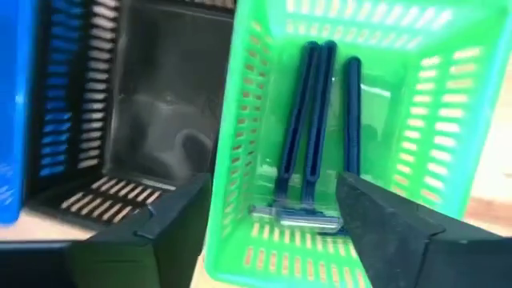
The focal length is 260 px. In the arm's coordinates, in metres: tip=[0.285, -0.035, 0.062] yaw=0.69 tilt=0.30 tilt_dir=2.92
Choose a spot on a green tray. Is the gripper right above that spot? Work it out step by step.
Green tray: pixel (256, 105)
Going straight down, the gripper lands at: (289, 161)
Gap right in the image ~ -0.019 m
Gap up in the image ~ 0.037 m
Image right, in the arm's axes = (cos(yaw), sin(yaw)) = (cos(0.69), sin(0.69)) = (0.771, 0.637)
Image up, in the arm's axes = (-sin(yaw), cos(yaw)) = (-0.637, 0.771)
Move = gap right * image right + gap up * image up = -0.019 * (0.771, 0.637) + 0.037 * (-0.637, 0.771) = (-0.038, 0.016) m
Target = tip + move = (0.285, -0.035) + (-0.038, 0.016) = (0.247, -0.019) m
Distance to move = sqrt((-0.038)**2 + 0.016**2) = 0.041 m
Lined up (within 0.02 m)? 0.041 >= 0.02, so no
